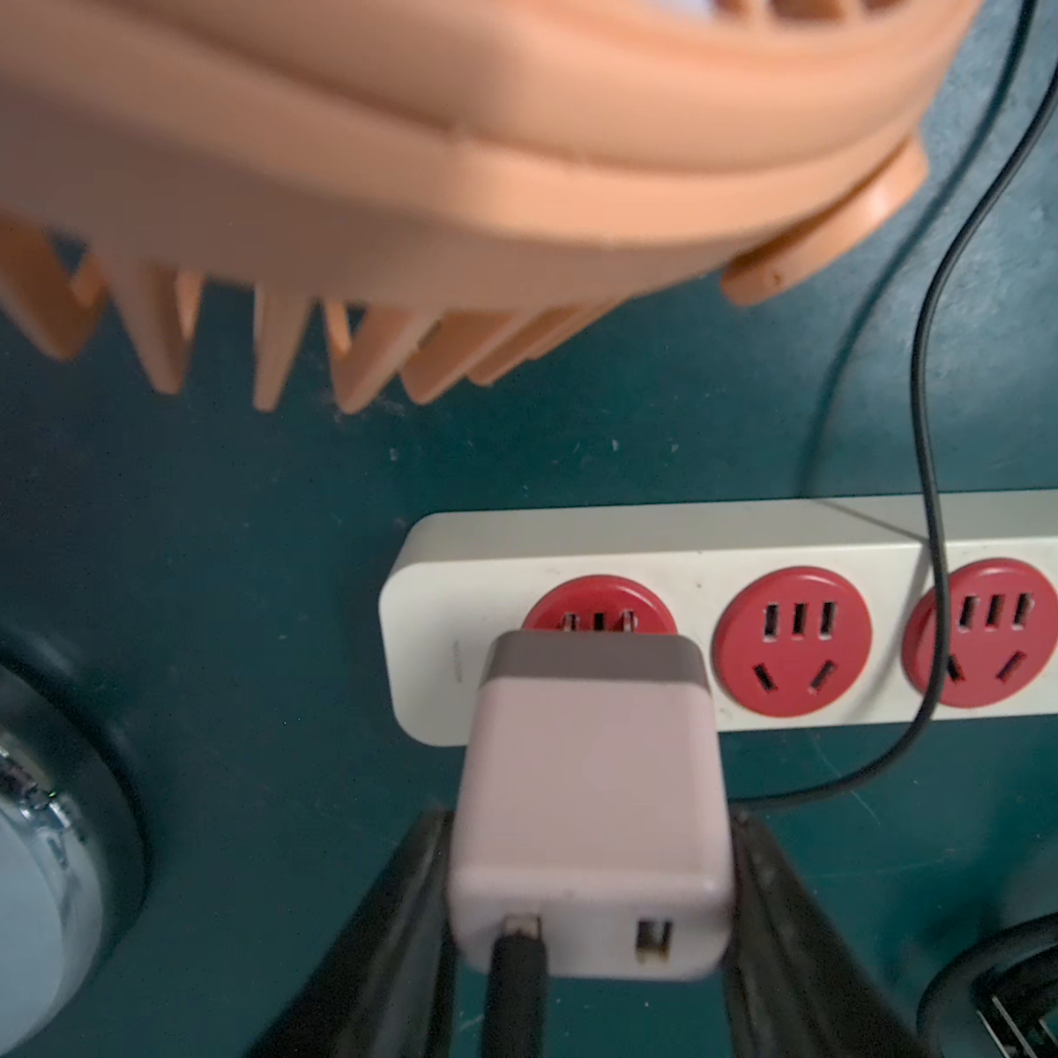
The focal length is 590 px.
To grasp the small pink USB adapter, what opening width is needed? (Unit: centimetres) 3.8
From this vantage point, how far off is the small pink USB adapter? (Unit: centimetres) 8.0
